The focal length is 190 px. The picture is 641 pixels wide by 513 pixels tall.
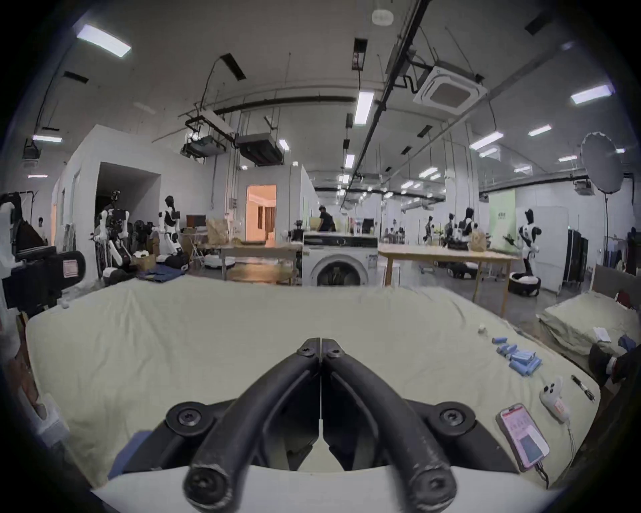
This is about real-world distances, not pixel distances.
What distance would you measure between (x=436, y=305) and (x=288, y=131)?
8.071m

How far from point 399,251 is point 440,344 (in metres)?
1.075

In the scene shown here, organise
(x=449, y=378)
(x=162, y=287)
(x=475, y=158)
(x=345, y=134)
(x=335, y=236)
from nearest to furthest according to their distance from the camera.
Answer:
(x=449, y=378) < (x=162, y=287) < (x=335, y=236) < (x=475, y=158) < (x=345, y=134)

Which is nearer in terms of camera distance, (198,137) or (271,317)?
(271,317)

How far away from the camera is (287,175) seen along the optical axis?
602.9 cm

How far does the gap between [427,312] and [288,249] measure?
3.770 ft

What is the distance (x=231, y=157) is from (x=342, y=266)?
239.59 inches

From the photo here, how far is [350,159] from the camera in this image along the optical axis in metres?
6.493

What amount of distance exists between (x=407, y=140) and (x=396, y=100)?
2925 millimetres

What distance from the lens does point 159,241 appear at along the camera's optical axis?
144.30 inches

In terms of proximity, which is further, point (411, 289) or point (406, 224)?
point (406, 224)

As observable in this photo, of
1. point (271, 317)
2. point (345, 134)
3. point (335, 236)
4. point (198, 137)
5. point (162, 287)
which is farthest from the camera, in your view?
point (345, 134)

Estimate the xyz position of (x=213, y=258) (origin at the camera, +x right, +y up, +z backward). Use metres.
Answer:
(-2.257, -0.028, -3.585)

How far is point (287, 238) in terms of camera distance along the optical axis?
2.875 m

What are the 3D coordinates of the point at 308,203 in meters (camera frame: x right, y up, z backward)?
(-0.503, 2.162, -7.574)

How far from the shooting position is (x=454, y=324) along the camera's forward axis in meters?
0.549

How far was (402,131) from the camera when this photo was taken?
20.092 ft

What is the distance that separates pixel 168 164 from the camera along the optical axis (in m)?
3.582

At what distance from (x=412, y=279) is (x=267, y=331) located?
12.000 feet

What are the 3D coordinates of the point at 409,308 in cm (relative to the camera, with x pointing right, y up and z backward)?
(36.9, -21.4, -71.9)

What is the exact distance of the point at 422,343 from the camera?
0.465 m

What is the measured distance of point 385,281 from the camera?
148.3 cm

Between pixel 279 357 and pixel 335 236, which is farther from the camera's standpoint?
pixel 335 236
